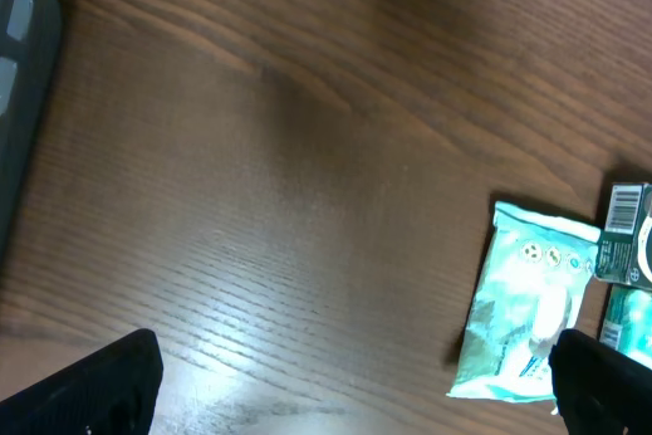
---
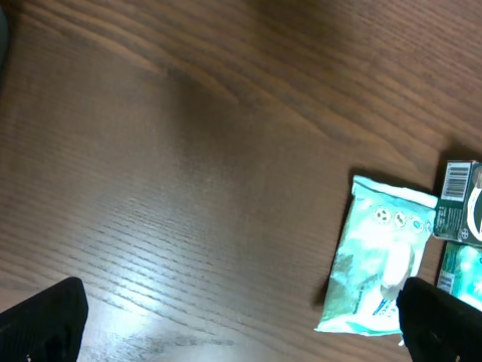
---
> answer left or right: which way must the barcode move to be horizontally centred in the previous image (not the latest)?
left
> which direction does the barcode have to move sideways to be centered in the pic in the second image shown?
left
